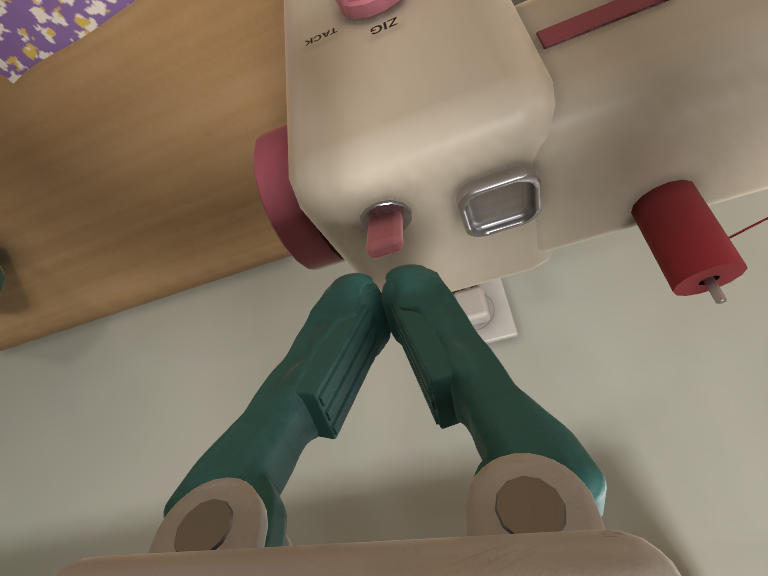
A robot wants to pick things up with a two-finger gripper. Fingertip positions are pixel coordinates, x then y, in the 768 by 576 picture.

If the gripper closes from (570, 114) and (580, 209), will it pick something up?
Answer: No

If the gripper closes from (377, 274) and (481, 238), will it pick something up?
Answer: No

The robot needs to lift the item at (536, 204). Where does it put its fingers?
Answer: [[432, 219], [567, 175]]

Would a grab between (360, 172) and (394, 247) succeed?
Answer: Yes

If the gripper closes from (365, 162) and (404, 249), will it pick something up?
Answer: Yes

